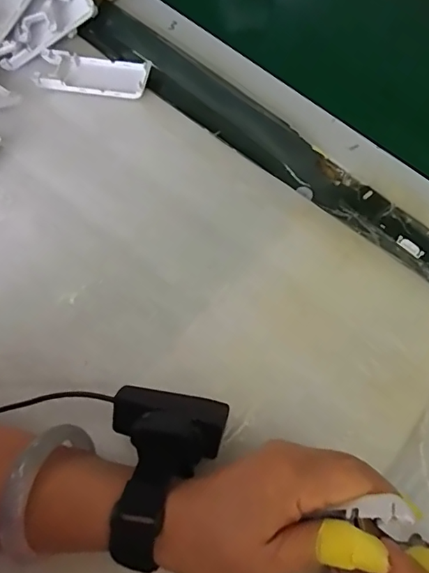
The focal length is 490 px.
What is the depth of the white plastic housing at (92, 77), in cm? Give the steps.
Edge pixels: (35, 73), (145, 89)
True size ≈ 10.4 cm
Size in the image = sqrt((145 - 35)^2 + (89 - 73)^2) = 111 px
Distance = focal length * true size / size in the image = 490 * 10.4 / 111 = 45.9 cm
